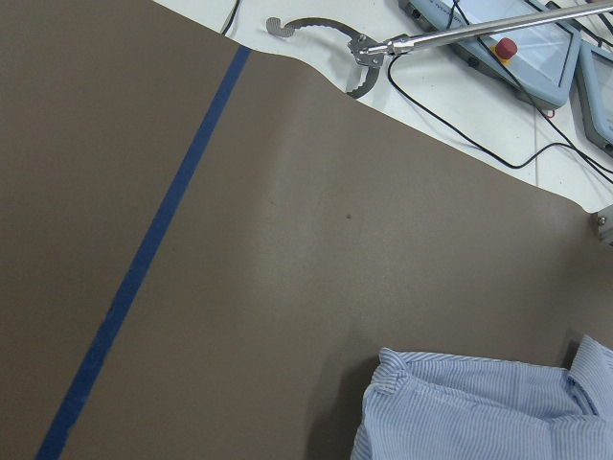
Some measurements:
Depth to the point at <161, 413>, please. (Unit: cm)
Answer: 23.6 centimetres
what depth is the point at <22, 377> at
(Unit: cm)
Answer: 22.1 centimetres
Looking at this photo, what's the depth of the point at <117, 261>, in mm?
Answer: 261 millimetres
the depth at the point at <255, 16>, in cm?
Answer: 54.1 centimetres
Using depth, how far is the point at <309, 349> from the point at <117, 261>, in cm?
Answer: 12.8 centimetres
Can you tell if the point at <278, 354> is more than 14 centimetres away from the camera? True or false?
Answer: true
